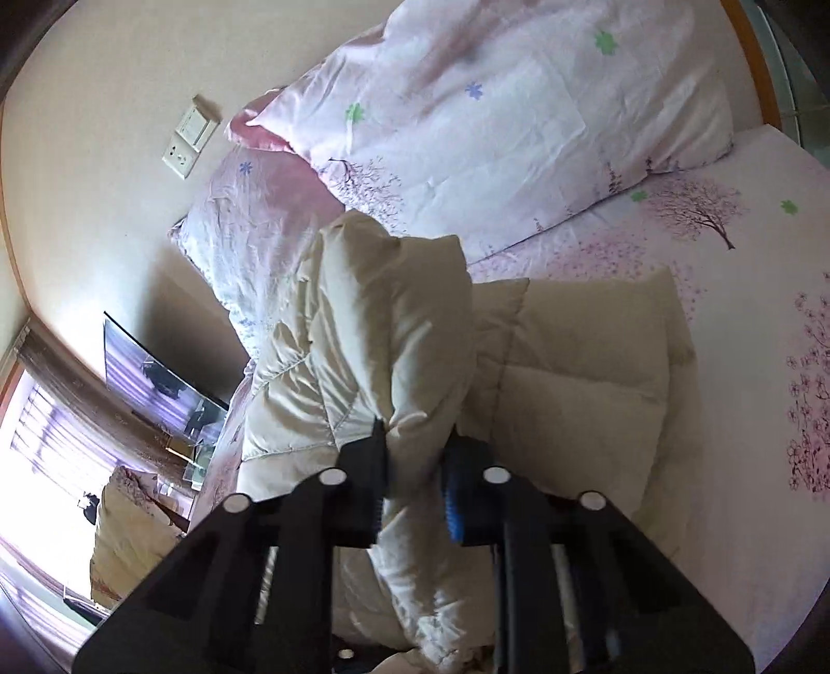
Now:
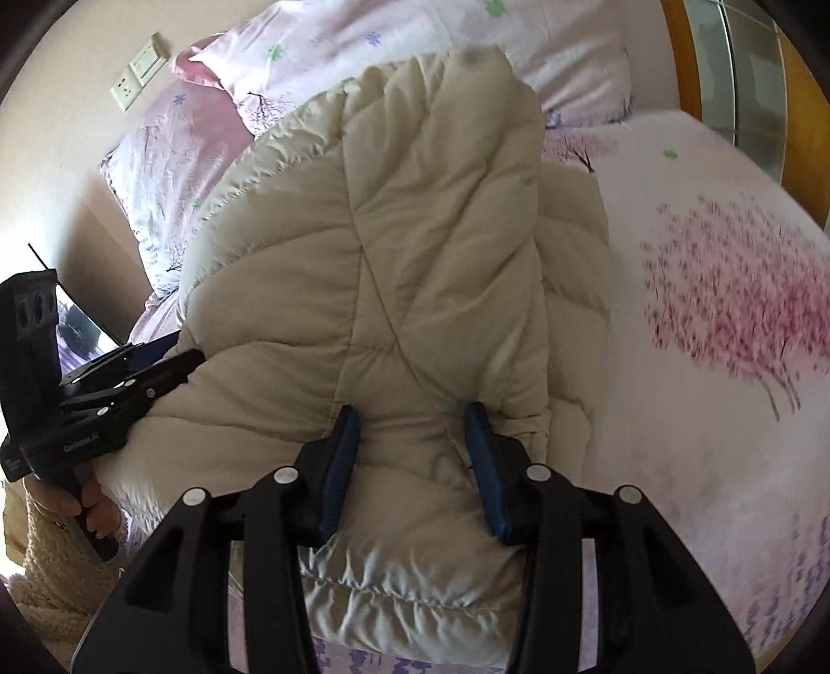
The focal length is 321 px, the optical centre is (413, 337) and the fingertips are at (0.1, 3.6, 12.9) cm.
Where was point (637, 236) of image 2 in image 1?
[784, 349]
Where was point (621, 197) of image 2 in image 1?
[764, 288]
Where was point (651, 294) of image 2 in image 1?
[794, 428]
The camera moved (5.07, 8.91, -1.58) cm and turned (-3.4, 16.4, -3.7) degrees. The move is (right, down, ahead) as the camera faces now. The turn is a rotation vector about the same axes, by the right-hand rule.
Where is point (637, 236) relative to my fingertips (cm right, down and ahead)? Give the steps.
Match in image 1: (784, 349)
Lens distortion: too large to triangulate
Depth by eye ≈ 18.6 cm
Right of the camera ≈ 16.6 cm
Down from the camera ≈ -7.5 cm
Offset = (right, down, depth) − fingertips = (16.6, -7.5, 18.6) − (0.1, 3.6, 12.9) = (16.5, -11.1, 5.7) cm
If I closed now, would that point be between the fingertips? no
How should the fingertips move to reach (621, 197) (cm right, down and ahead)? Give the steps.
Match in image 1: (764, 288)
Lens distortion: too large to triangulate
Depth by eye ≈ 21.6 cm
Right of the camera ≈ 18.1 cm
Down from the camera ≈ -12.2 cm
Offset = (right, down, depth) − fingertips = (18.1, -12.2, 21.6) − (0.1, 3.6, 12.9) = (18.0, -15.8, 8.7) cm
If I closed now, would that point be between the fingertips? no
